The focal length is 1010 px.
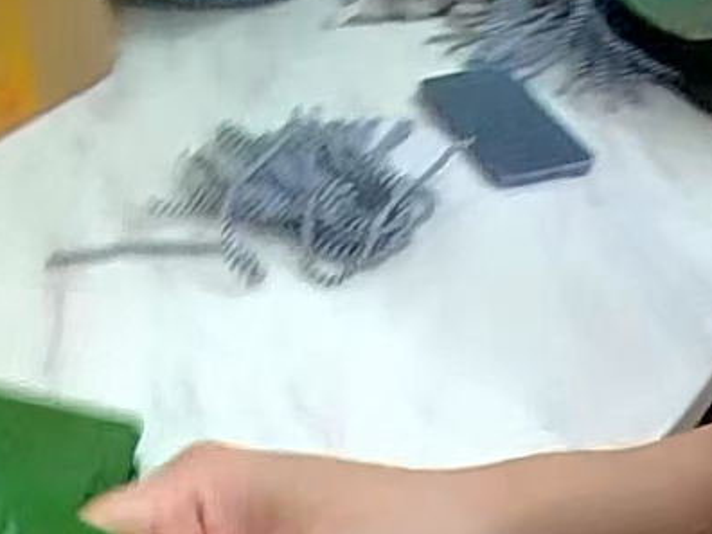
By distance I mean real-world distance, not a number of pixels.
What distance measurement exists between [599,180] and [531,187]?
0.152ft

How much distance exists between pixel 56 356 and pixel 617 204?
0.338 meters

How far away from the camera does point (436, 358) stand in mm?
529

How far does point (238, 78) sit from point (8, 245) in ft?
0.845

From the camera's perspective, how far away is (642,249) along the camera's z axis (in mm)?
581

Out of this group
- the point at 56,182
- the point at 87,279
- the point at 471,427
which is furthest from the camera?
the point at 56,182

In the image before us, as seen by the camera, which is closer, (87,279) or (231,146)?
(87,279)

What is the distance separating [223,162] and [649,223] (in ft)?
0.863

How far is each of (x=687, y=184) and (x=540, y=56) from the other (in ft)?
0.626

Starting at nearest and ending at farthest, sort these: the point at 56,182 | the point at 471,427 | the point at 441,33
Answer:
the point at 471,427, the point at 56,182, the point at 441,33

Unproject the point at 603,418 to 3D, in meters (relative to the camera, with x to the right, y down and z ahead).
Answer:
(0.128, 0.078, 0.521)

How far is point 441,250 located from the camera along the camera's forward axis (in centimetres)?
57.6

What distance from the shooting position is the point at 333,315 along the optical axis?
21.28 inches

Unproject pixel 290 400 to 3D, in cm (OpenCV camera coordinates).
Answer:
(-3.3, 6.8, 51.9)

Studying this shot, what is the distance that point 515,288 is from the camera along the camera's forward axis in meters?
0.557

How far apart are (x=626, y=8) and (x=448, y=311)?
0.365 metres

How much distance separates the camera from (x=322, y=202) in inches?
23.56

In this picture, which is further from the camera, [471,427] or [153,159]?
[153,159]

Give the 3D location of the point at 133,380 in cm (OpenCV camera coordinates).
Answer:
(-11.5, 5.9, 52.9)

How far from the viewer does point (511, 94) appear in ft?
2.395

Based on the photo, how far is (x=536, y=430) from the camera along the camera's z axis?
0.520 m

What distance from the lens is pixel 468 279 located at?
561mm

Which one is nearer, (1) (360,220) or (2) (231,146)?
(1) (360,220)
